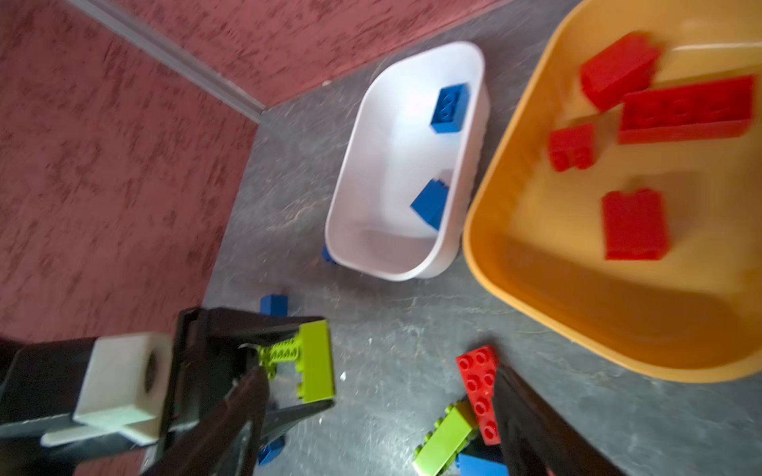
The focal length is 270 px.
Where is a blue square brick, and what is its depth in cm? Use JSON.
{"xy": [451, 108], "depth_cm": 31.7}
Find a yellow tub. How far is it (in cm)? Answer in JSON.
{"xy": [668, 316], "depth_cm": 18.1}
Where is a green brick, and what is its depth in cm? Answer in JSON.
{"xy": [456, 430], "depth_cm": 21.9}
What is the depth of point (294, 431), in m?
0.37
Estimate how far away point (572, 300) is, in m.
0.21
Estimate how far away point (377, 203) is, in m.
0.37
